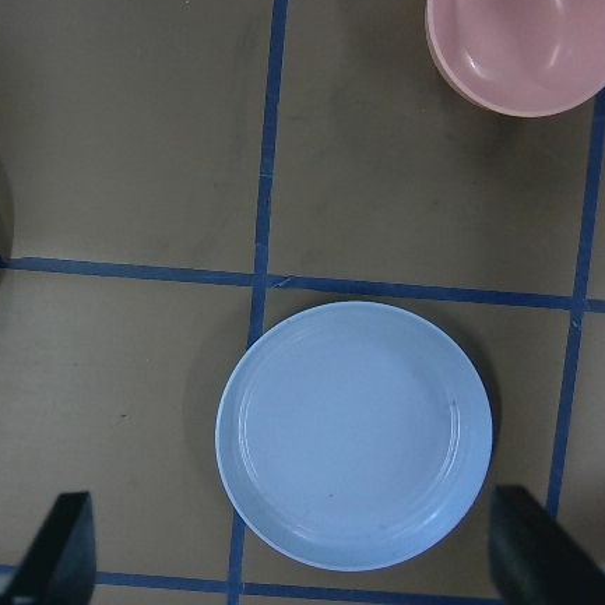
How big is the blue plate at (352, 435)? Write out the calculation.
True span ~ 20.4 cm
Edges: (215, 437), (493, 437)
Span in pixels = 493 - 215 = 278 px
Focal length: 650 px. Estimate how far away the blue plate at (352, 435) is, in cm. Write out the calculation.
Depth = focal length * true span / span in pixels = 650 * 20.4 / 278 = 47.7 cm
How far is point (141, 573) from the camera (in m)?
0.506
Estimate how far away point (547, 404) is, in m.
0.496
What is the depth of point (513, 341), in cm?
49.2
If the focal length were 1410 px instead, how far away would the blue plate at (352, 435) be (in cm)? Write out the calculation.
Depth = focal length * true span / span in pixels = 1410 * 20.4 / 278 = 103.5 cm
